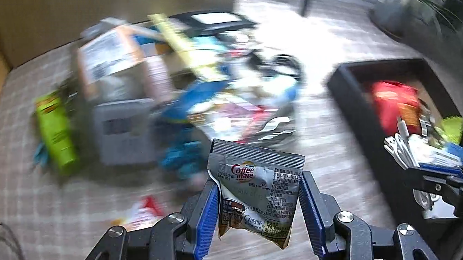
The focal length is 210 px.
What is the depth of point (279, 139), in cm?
24.3
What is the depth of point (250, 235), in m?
0.205
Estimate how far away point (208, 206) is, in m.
0.086
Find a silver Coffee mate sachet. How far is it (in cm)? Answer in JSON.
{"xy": [257, 181], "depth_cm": 10.9}
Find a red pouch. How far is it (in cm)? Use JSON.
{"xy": [395, 99], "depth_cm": 28.8}
